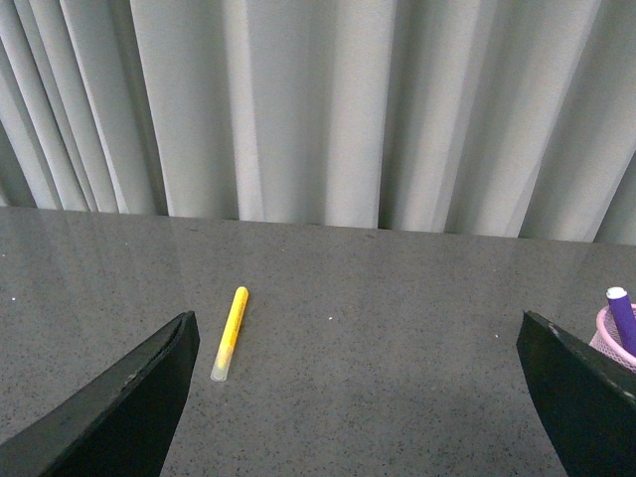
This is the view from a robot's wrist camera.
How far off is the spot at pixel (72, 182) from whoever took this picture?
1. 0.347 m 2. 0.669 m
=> 2. 0.669 m
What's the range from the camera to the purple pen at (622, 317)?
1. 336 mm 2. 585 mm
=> 1. 336 mm
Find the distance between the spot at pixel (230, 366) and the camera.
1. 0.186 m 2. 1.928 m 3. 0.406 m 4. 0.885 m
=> 3. 0.406 m
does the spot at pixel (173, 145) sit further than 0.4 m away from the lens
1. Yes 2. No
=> 1. Yes
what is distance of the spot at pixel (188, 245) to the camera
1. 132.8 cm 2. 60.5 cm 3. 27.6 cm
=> 2. 60.5 cm
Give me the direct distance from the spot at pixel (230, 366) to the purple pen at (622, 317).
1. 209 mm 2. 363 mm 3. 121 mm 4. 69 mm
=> 2. 363 mm
